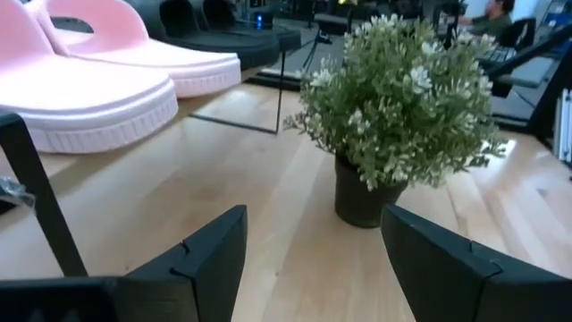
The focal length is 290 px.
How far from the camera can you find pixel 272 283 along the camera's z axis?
25.3 cm

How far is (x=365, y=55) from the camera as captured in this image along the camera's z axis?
24.1cm

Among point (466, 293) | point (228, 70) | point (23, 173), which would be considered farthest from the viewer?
point (228, 70)

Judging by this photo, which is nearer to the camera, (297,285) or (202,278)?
(202,278)

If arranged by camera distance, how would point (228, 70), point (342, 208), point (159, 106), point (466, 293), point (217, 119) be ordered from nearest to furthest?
point (466, 293) → point (159, 106) → point (228, 70) → point (342, 208) → point (217, 119)

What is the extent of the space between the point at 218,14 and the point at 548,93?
62.6 centimetres

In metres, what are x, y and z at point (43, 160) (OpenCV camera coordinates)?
(-0.123, -0.002, 0.143)

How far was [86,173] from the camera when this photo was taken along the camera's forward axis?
15.6 centimetres

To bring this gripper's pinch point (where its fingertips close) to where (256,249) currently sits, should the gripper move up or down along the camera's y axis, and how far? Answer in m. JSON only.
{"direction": "down", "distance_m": 0.066}

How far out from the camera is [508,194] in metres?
0.404

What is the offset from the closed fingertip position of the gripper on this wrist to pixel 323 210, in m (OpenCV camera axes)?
(0.032, 0.036, 0.235)

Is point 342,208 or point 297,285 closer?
point 297,285

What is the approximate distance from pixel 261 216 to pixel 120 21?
242 mm

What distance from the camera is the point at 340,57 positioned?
0.806 feet

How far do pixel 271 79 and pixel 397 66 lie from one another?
0.550 metres

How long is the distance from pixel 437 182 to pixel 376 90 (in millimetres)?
87

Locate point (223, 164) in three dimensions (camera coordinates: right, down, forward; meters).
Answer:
(-0.092, 0.000, 0.413)

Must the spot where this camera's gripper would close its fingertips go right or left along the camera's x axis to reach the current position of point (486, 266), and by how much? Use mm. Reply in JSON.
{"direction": "right", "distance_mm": 31}

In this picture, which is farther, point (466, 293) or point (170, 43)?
point (170, 43)

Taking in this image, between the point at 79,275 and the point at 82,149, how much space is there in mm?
73

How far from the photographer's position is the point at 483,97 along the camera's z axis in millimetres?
213

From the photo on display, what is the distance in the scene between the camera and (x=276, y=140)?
0.490 metres

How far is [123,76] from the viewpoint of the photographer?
176mm

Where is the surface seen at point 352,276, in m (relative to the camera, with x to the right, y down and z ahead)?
(0.059, 0.105, 0.267)

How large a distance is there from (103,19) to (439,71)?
29.4cm

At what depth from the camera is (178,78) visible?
0.212m

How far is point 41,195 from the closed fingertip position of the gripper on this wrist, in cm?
12.6
